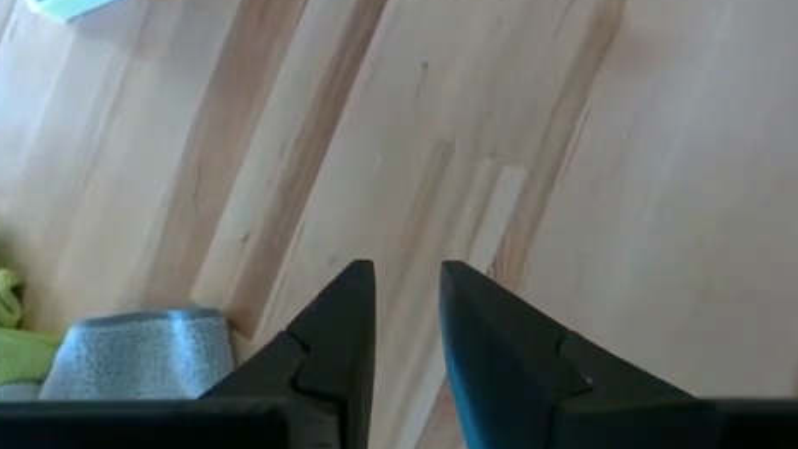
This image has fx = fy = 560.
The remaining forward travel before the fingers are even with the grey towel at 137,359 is 12.9 centimetres.
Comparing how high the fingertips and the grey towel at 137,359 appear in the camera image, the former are higher.
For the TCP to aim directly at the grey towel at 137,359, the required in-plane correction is 12.1 centimetres left and 11.4 centimetres down.
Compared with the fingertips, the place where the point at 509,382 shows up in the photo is lower.
